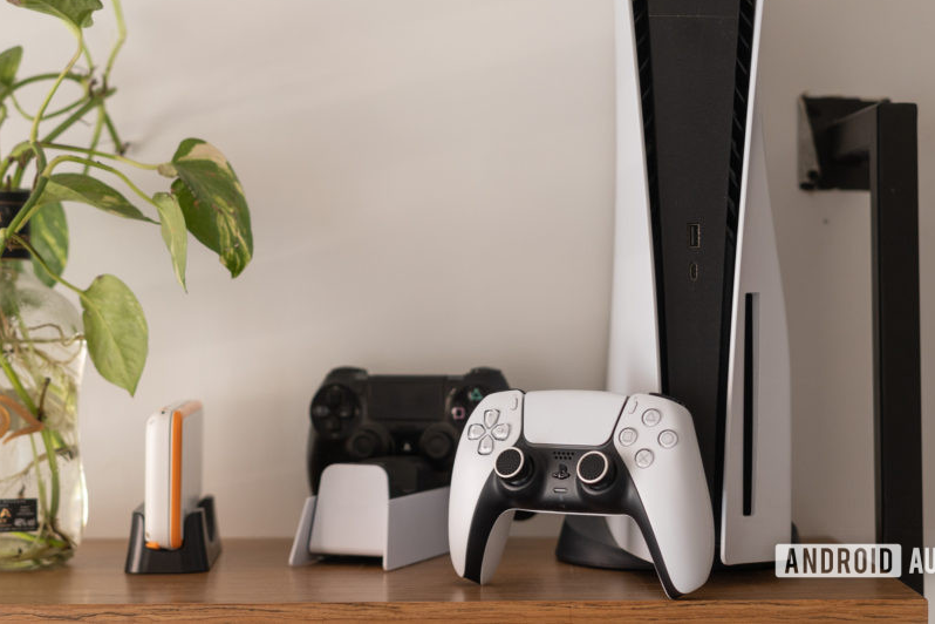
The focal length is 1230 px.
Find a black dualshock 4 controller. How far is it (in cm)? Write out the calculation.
Position in the image: (393, 418)
Endpoints: (308, 433), (509, 387)
Apparent size = sqrt((509 - 308)**2 + (433 - 387)**2) = 206 px
Physical size ~ 13.3 cm
Depth = focal length * physical size / apparent size = 1230 * 13.3 / 206 = 79.4 cm
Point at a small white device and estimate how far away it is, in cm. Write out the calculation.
Position in the image: (171, 472)
Endpoints: (161, 548), (181, 401)
Apparent size = sqrt((181 - 161)**2 + (548 - 401)**2) = 148 px
Physical size ~ 8.8 cm
Depth = focal length * physical size / apparent size = 1230 * 8.8 / 148 = 73.1 cm
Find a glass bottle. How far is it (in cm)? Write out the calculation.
Position in the image: (4, 418)
Endpoints: (0, 569), (6, 191)
Apparent size = sqrt((6 - 0)**2 + (569 - 191)**2) = 378 px
Physical size ~ 23.6 cm
Depth = focal length * physical size / apparent size = 1230 * 23.6 / 378 = 76.8 cm
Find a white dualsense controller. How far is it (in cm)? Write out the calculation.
Position in the image: (582, 475)
Endpoints: (456, 463), (707, 489)
Apparent size = sqrt((707 - 456)**2 + (489 - 463)**2) = 252 px
Physical size ~ 13.7 cm
Depth = focal length * physical size / apparent size = 1230 * 13.7 / 252 = 66.9 cm
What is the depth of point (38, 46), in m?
0.903
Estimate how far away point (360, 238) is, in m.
0.886
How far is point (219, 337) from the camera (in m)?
0.886
